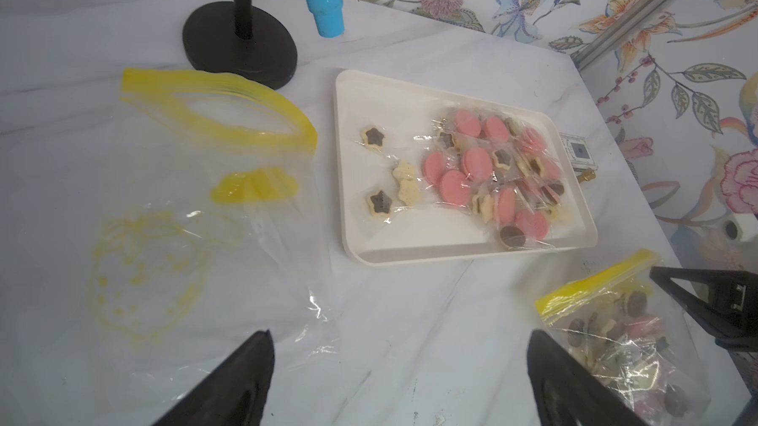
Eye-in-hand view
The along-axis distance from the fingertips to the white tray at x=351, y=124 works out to 267 mm.
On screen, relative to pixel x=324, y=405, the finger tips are higher.
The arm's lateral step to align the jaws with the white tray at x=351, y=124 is 59 mm to the left.
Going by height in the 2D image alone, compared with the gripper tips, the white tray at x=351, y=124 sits higher.
